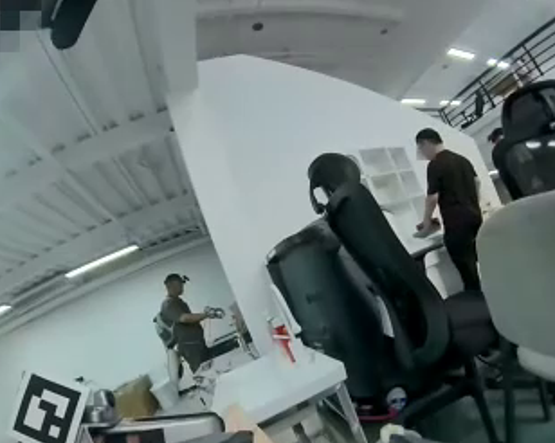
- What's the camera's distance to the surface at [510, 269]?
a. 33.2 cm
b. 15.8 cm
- a
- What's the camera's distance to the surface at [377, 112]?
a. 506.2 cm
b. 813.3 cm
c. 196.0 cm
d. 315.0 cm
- d
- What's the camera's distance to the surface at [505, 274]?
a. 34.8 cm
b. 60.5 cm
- a
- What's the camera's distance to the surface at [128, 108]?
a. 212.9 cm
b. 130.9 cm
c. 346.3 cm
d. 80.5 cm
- a
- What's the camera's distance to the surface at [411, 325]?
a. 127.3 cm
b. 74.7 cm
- b
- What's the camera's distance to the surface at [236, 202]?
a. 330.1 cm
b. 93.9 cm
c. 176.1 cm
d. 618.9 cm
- c
